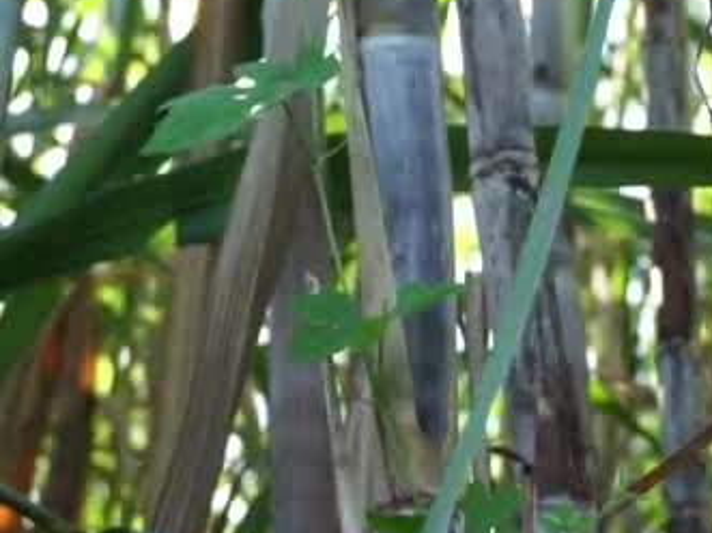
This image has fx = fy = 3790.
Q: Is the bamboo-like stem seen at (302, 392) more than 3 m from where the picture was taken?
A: no
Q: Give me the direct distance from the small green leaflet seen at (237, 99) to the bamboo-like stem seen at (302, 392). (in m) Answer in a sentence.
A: Taking depth into account, the small green leaflet seen at (237, 99) and the bamboo-like stem seen at (302, 392) are 0.2 m apart.
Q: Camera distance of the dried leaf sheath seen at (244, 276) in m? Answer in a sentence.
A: The distance from the camera to the dried leaf sheath seen at (244, 276) is 1.6 m.
